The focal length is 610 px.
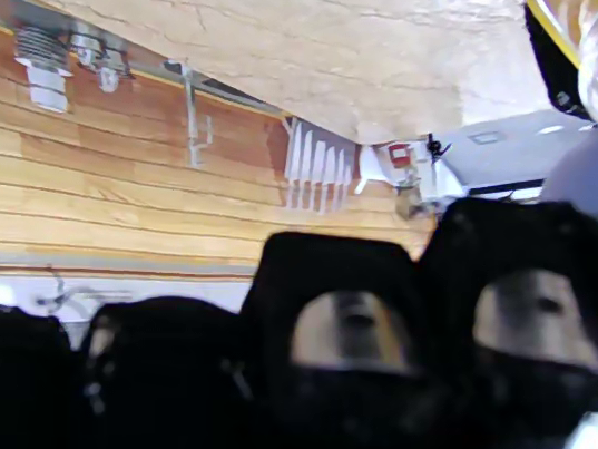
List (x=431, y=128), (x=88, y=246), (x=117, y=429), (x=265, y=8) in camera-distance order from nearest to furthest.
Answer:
(x=117, y=429) < (x=265, y=8) < (x=88, y=246) < (x=431, y=128)

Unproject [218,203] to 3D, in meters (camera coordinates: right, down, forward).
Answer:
(-0.107, -0.028, 0.793)

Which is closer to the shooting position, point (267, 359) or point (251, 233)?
point (267, 359)

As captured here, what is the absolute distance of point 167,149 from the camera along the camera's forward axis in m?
0.74

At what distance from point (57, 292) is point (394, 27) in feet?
1.34

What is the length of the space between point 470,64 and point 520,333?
0.66 metres

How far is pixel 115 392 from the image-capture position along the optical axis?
7.8 cm

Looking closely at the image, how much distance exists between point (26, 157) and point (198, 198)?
240 millimetres

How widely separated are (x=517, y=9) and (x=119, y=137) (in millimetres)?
427

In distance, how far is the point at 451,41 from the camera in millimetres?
631

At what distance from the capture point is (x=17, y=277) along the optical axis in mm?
534

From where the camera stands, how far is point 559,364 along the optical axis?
87 millimetres

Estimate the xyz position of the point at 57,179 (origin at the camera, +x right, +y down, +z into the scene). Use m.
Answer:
(-0.245, -0.045, 0.596)

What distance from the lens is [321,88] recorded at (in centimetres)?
73.7

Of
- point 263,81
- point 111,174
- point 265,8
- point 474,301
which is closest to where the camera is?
point 474,301

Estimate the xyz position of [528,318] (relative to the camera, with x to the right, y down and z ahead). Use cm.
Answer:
(3.3, 1.4, 9.2)

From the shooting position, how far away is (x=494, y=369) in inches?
3.39

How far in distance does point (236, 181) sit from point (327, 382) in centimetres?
76.0

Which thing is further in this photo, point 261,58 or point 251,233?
point 251,233

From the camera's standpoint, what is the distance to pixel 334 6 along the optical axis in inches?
21.09

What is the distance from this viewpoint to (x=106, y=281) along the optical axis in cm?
61.7

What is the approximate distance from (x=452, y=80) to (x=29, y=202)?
0.50 metres

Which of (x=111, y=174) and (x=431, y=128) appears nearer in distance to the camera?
(x=111, y=174)
